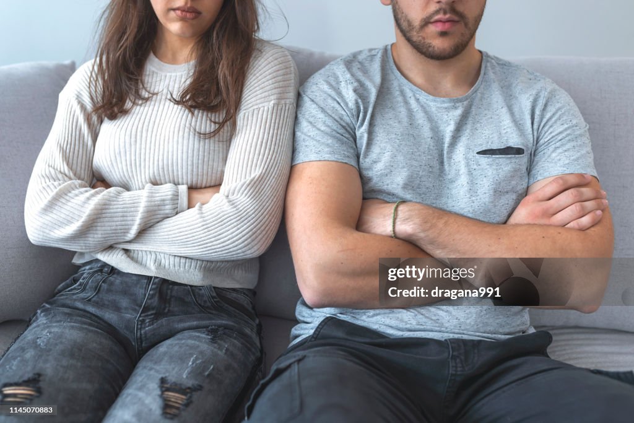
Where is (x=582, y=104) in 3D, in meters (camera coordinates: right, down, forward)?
(0.73, -0.30, 1.69)

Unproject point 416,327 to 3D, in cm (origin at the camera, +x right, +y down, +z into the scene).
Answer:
(21, 24, 129)

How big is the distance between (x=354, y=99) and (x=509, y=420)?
78 centimetres

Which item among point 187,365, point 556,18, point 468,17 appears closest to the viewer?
point 187,365

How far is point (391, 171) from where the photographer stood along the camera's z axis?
1.40m

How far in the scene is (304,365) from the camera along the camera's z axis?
114cm

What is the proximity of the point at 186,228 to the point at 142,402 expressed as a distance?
1.31ft

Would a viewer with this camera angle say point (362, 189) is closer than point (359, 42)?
Yes

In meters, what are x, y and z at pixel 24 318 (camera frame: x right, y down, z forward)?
(-0.75, 0.27, 1.56)

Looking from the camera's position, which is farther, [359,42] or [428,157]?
[359,42]

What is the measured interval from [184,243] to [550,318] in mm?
994

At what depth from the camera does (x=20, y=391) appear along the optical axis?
1.15 meters

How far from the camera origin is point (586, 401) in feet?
3.46

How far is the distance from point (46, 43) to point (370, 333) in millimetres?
1510

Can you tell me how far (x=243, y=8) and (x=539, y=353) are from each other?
1.07 m

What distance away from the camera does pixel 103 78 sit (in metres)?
1.56

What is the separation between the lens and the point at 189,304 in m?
1.39

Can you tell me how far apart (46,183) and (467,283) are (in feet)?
3.23

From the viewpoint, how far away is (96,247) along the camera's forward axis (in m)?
1.43

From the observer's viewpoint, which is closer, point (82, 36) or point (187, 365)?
point (187, 365)

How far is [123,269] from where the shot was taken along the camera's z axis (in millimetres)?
1411

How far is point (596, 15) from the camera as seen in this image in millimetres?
2029

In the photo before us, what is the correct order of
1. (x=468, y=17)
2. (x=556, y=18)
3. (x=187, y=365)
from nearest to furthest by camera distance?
(x=187, y=365) → (x=468, y=17) → (x=556, y=18)
